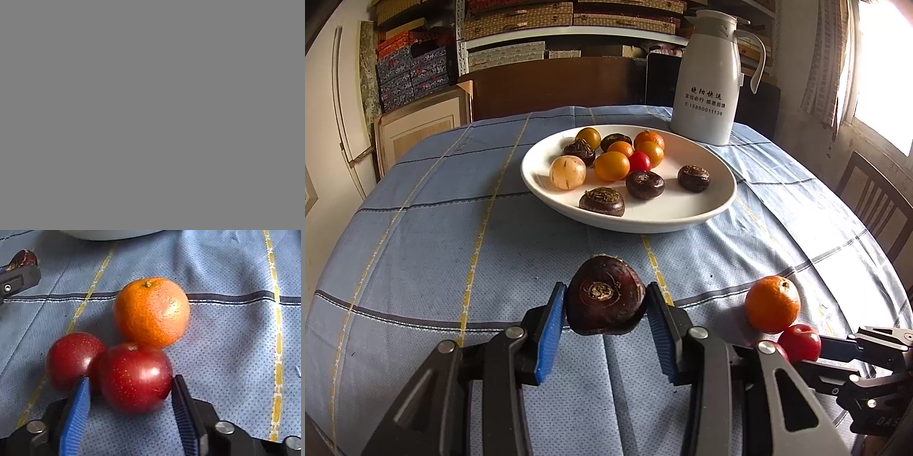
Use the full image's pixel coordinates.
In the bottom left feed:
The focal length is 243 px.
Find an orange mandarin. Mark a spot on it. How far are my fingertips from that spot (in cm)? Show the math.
Where the fingertips would meet: pixel (133, 387), depth ≈ 12.9 cm
Orange mandarin: pixel (151, 313), depth ≈ 12.9 cm
Forward = object depth - fingertip depth = 12.9 - 12.9 = 0.0 cm
Right of the fingertips ≈ 1.0 cm
Down from the fingertips ≈ -4.0 cm
Distance = √(forward² + right² + down²) = √(0.0² + 1.0² + (-4.0)²) = 4.1 cm
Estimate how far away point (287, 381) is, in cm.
11.0
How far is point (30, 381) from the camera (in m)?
0.173
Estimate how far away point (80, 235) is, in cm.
23.5
